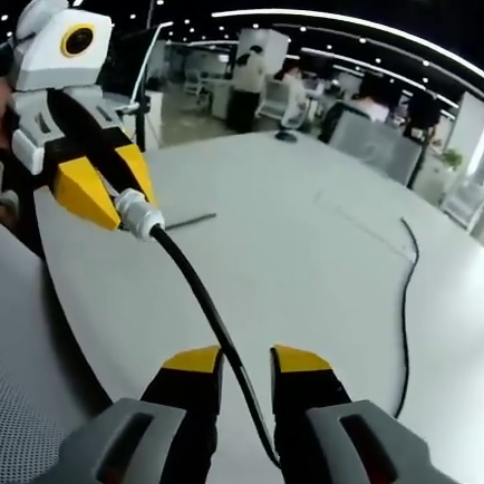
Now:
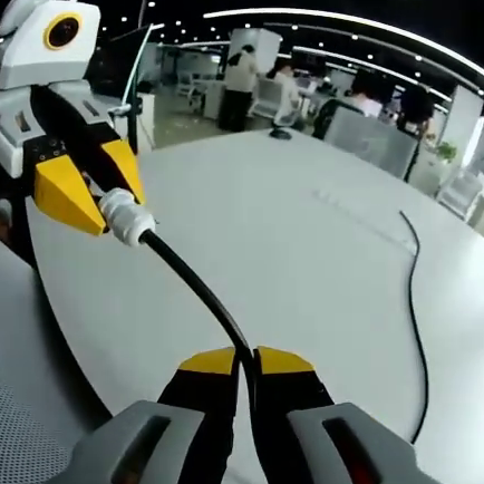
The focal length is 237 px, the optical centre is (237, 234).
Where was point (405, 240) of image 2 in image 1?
[404, 247]
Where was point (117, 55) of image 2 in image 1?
[126, 54]
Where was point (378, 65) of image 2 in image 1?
[386, 69]
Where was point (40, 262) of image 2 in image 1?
[48, 253]
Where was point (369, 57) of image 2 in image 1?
[377, 61]
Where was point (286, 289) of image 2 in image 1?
[284, 290]
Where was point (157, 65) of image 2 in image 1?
[166, 62]
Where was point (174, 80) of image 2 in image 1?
[182, 79]
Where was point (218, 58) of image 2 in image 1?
[226, 57]
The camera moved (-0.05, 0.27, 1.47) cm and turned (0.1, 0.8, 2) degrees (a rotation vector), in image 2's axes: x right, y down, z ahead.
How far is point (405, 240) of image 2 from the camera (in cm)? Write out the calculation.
In image 1: (404, 247)
Lens distortion: too large to triangulate
Depth by eye ≈ 47.8 cm
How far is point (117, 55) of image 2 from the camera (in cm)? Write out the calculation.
In image 1: (126, 54)
Lens distortion: too large to triangulate
Depth by eye ≈ 48.3 cm
